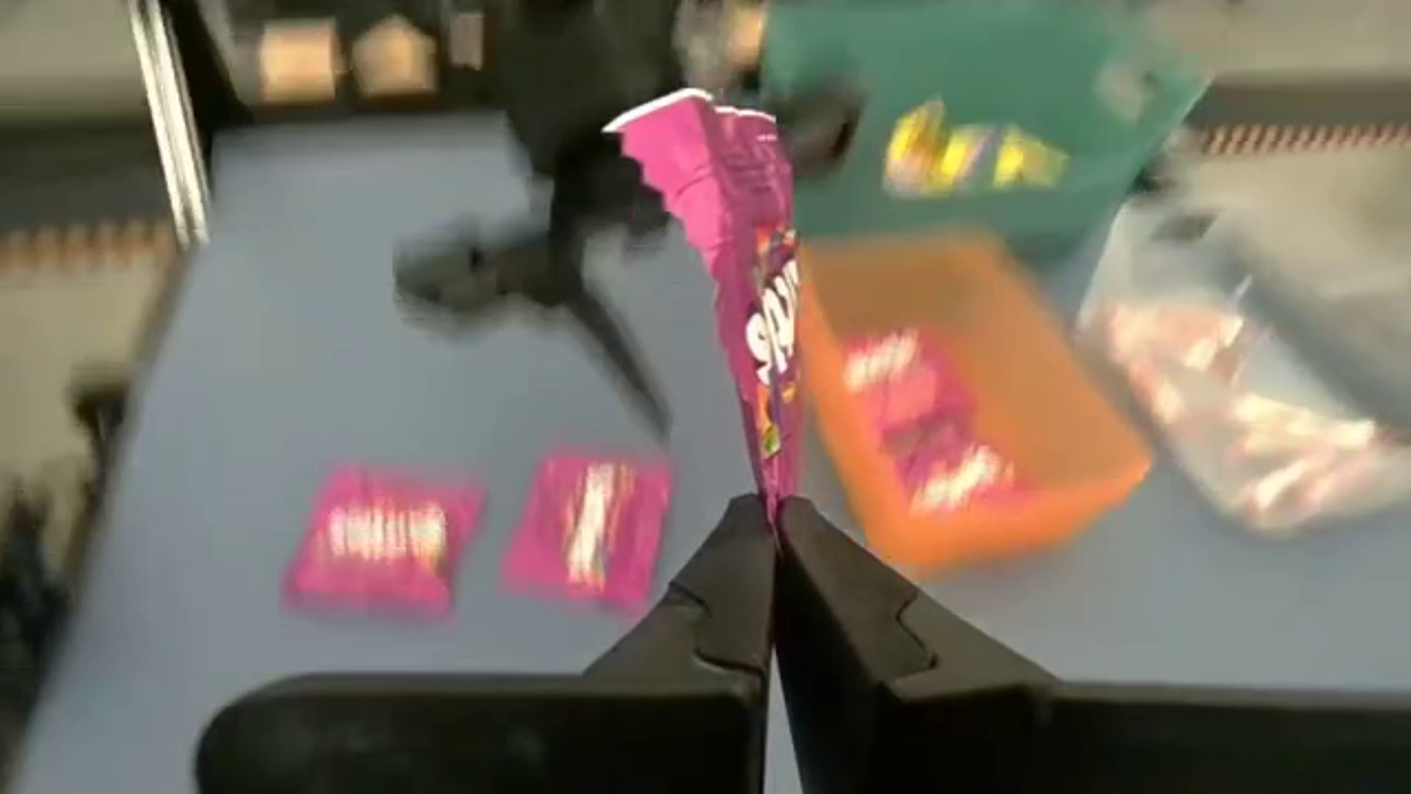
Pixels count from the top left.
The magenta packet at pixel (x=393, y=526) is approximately 2.9 in in width.
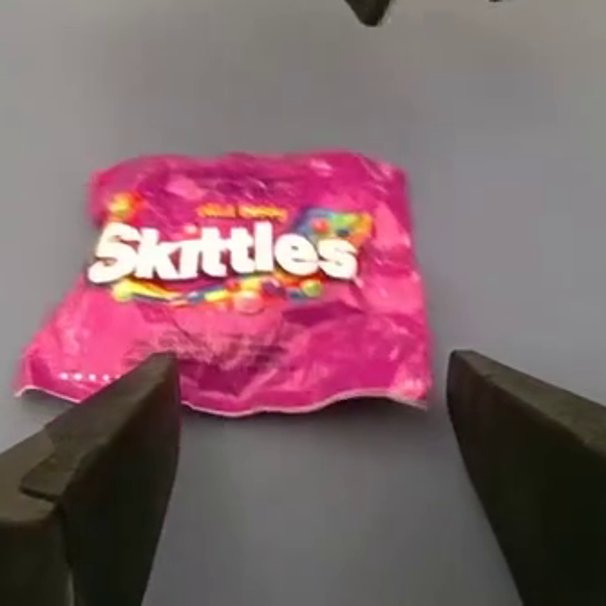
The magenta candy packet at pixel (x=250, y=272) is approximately 2.9 in in width.
